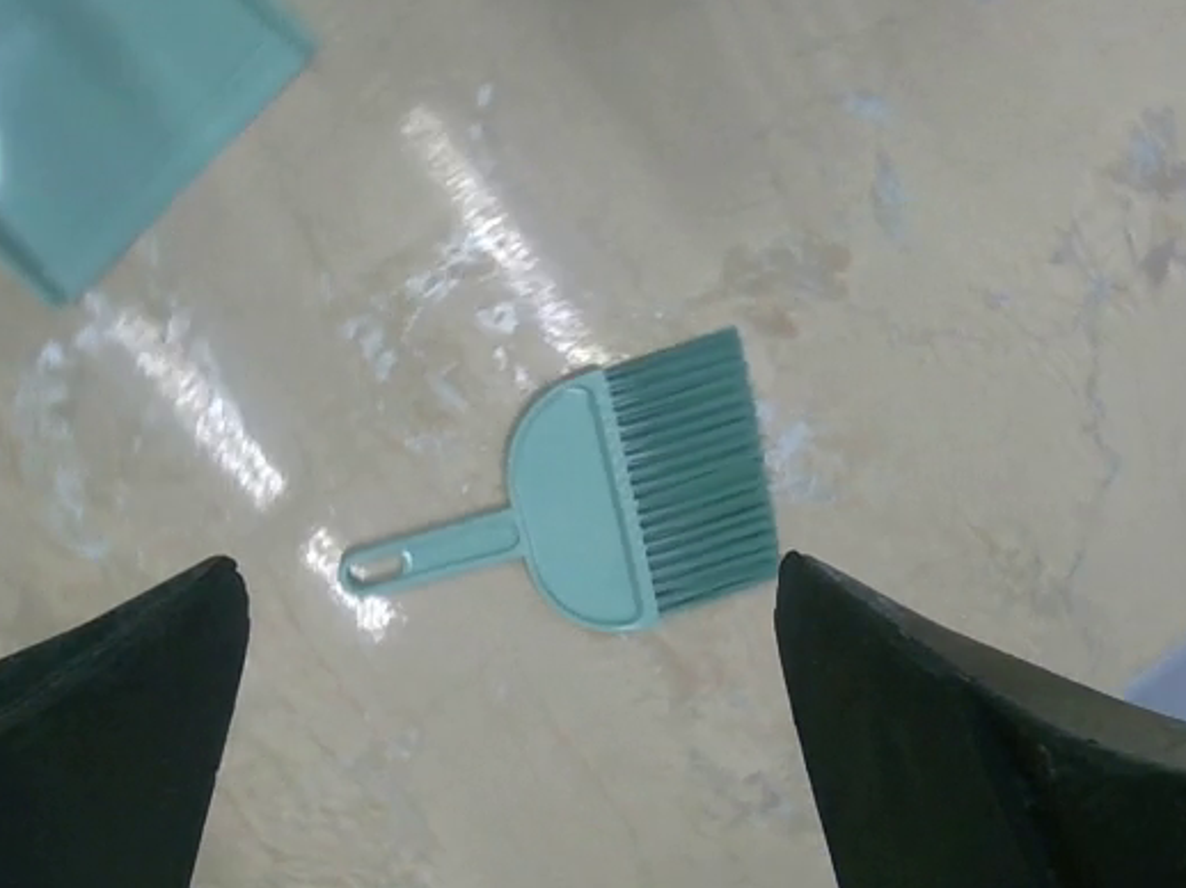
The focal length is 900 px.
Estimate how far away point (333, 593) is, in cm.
39.7
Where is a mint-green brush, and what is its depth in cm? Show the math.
Pixel: (635, 520)
Opposite edges: (341, 582), (762, 455)
Size in the image = sqrt((762 - 341)^2 + (582 - 455)^2) = 440 px
Real size: about 19.6 cm
Distance = focal length * real size / size in the image = 900 * 19.6 / 440 = 40.1 cm
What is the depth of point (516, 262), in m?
0.375
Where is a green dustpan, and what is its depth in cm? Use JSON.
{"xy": [51, 62], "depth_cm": 33.6}
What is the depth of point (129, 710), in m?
0.102
